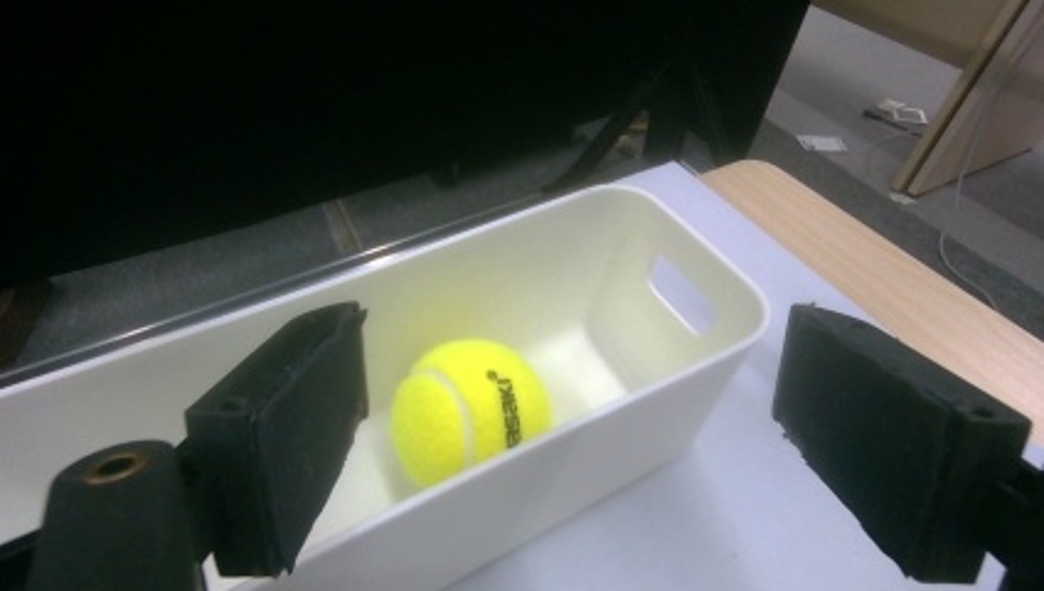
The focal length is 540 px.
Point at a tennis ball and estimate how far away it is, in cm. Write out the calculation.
Location: (473, 400)
Edge pixels: (393, 435), (533, 369)
Size in pixels = √((533 − 393)² + (435 − 369)²) = 155 px
Physical size ≈ 6.2 cm
Depth = focal length × physical size / size in pixels = 540 × 6.2 / 155 = 21.6 cm
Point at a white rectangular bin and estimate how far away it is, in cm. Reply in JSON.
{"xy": [584, 281], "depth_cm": 26.9}
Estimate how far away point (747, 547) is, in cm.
22.7
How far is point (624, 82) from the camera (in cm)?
133.9
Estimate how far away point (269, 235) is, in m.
1.34
